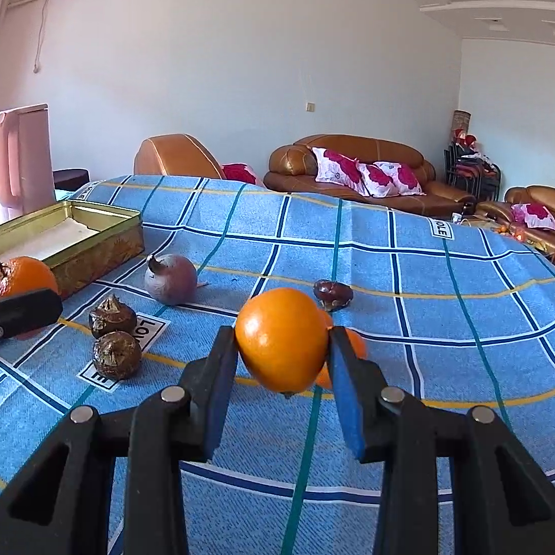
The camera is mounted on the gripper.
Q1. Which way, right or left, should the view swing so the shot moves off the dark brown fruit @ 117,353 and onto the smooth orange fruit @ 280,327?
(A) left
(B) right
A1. B

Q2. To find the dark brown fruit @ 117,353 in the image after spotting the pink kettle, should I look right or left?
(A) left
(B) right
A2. B

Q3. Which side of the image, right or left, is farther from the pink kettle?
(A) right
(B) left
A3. A

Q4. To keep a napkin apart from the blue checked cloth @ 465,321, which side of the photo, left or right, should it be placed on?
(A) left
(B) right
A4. A

